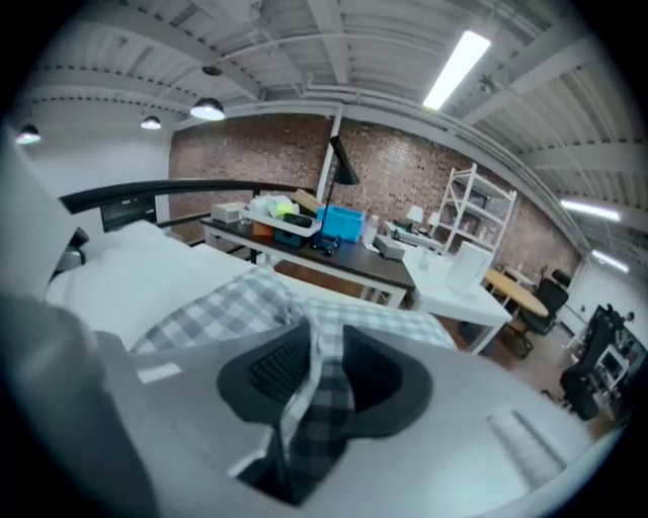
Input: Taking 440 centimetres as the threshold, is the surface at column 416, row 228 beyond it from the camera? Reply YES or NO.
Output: NO.
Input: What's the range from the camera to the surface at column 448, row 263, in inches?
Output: 38.4 inches.
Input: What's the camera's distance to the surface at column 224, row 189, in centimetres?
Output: 93.5 centimetres.
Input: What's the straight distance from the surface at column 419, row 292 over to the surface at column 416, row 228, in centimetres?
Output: 241.8 centimetres.
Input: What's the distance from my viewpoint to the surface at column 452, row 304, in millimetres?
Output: 500 millimetres.
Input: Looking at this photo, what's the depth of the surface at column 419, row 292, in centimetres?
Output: 53.7 centimetres.
